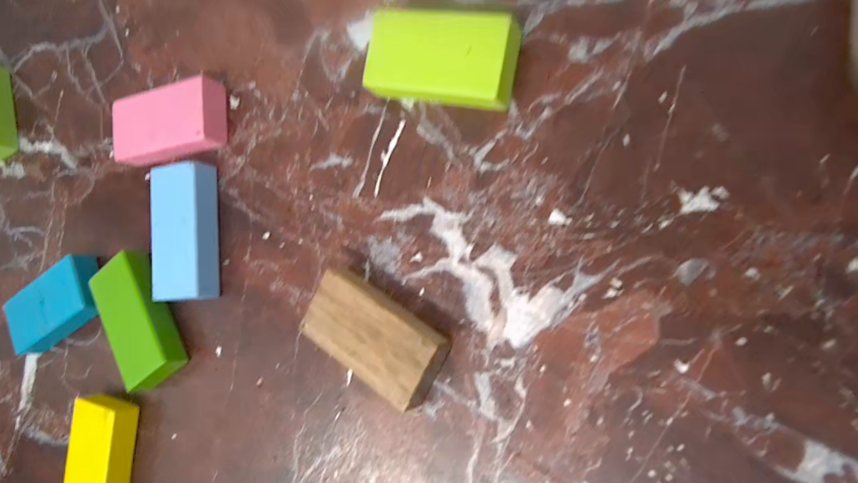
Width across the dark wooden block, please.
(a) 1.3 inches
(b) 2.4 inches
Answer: (a) 1.3 inches
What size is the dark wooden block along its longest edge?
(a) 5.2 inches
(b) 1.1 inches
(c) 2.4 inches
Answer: (c) 2.4 inches
